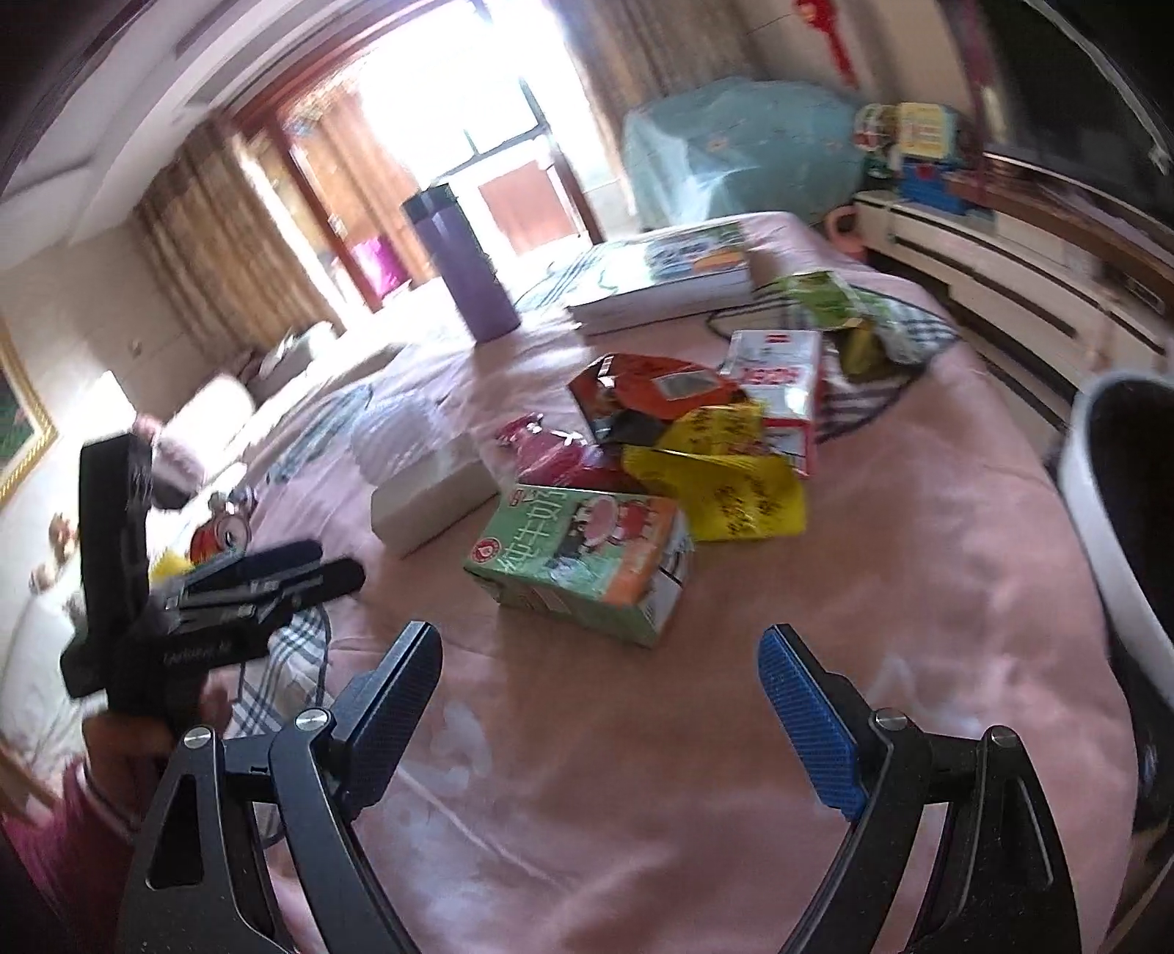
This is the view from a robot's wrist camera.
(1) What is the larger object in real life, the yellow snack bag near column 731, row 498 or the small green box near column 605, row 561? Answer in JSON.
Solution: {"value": "small green box"}
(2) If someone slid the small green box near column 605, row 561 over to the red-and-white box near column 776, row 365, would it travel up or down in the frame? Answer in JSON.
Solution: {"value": "up"}
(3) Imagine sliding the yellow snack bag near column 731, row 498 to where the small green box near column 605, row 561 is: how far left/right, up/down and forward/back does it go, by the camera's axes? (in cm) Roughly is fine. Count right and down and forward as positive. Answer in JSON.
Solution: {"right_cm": -5, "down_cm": 2, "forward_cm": 0}
